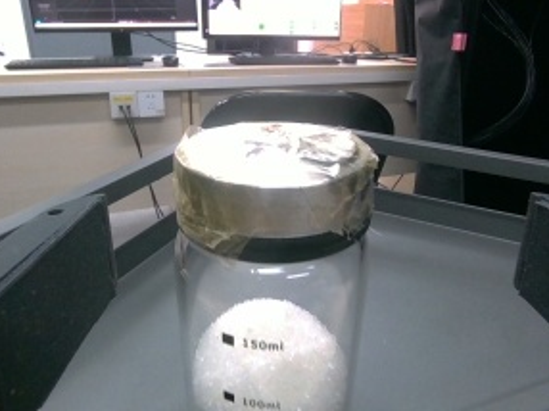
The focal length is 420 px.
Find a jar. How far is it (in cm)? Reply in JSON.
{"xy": [273, 179], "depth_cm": 10.3}
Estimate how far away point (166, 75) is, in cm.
142.6
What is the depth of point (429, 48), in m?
1.430
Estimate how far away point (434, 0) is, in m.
1.368
